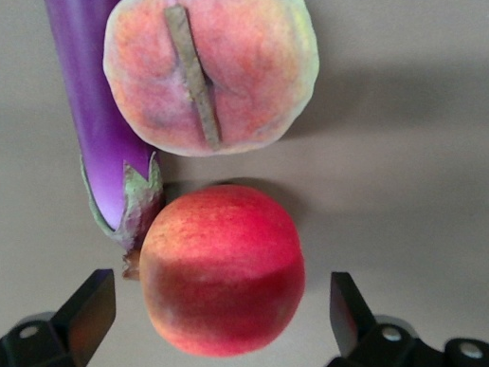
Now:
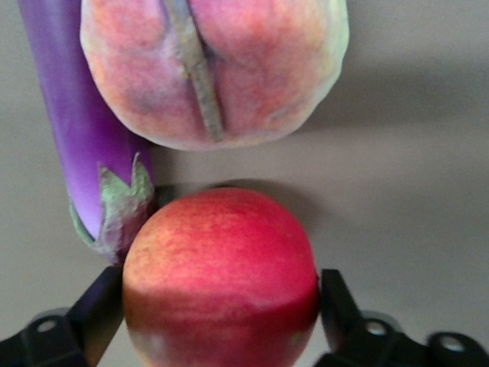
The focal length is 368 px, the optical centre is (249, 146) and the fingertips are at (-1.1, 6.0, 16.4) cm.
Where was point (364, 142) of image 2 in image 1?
[342, 145]
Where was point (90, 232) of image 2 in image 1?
[109, 223]
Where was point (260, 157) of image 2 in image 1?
[254, 159]
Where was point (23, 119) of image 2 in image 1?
[48, 124]
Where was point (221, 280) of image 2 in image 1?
[225, 259]
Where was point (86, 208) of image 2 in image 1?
[107, 202]
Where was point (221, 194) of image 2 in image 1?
[222, 190]
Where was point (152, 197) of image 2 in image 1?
[162, 190]
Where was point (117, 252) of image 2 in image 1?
[135, 238]
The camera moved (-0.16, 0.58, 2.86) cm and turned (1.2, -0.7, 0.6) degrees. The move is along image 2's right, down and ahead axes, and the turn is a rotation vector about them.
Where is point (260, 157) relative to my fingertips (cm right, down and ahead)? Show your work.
In image 1: (254, 159)
Lens distortion: small, but the point shifts too little to triangulate reliably
Depth ≈ 16.9 cm
Right of the camera = (x - centre x) · depth / focal length = (260 - 249) · 16.9 / 368 = 0.5 cm
Down from the camera = (y - centre y) · depth / focal length = (157 - 146) · 16.9 / 368 = 0.5 cm
Offset = (right, down, depth) - fingertips = (0.5, 0.5, 16.9) - (-1.1, 6.0, 16.4) = (1.6, -5.5, 0.5) cm
Would the fingertips close on that exact spot? no
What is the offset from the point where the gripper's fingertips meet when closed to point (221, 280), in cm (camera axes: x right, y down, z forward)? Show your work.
In image 1: (225, 259)
Lens distortion: small
Corrected for the turn = (225, 259) rotated by (-1.2, 0.7, -0.6) degrees = (231, 268)
Shift in y = 268 - 280 = -12 px
Pixels from centre = 268 - 146 = 122 px
Depth = (focal length · move down - pixels from centre · move ahead) / shift = (368 · 0.58 - 122 · 2.86) / (-12) = (213.44 - 348.92) / (-12) = -135.48 / (-12) = 11.3 cm
Right of the camera = (x - centre x) · depth / focal length = (221 - 249) · 11.3 / 368 = -0.9 cm
Down from the camera = (y - centre y) · depth / focal length = (280 - 146) · 11.3 / 368 = 4.1 cm
Offset = (right, down, depth) - fingertips = (-0.9, 4.1, 11.3) - (-1.1, 6.0, 16.4) = (0.2, -1.9, -5.1) cm
Would the fingertips close on that exact spot? no
